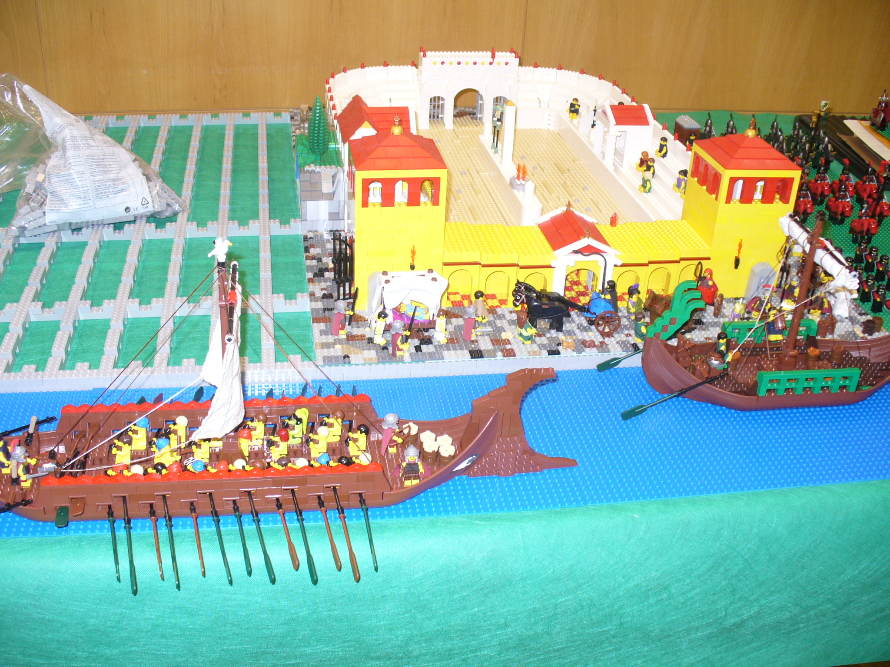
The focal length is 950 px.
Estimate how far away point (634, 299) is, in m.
1.255
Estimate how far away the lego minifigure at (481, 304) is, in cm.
122.4
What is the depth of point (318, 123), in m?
1.692
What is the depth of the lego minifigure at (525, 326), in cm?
118.8
